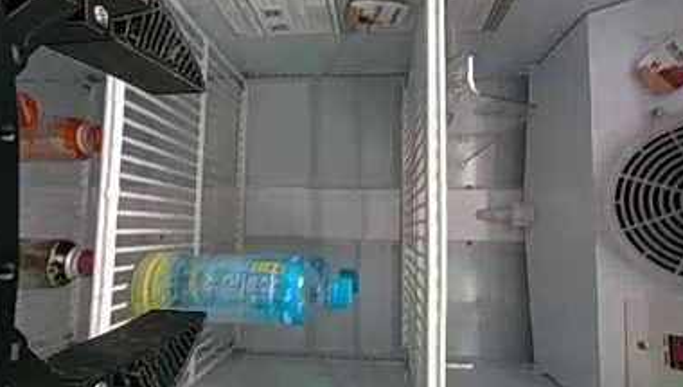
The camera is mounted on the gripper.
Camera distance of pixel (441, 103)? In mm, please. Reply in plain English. Along the camera's viewing axis, pixel (441, 103) is 315 mm out.
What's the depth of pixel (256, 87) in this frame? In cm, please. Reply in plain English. Pixel (256, 87) lies at roughly 68.8 cm from the camera.
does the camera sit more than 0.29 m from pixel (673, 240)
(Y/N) Y
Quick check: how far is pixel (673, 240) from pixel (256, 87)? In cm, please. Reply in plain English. Measured point to point, pixel (673, 240) and pixel (256, 87) are 61.4 cm apart.
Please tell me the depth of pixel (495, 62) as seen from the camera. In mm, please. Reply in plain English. The camera is separated from pixel (495, 62) by 593 mm.
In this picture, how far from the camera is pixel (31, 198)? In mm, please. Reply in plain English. The depth of pixel (31, 198) is 694 mm.
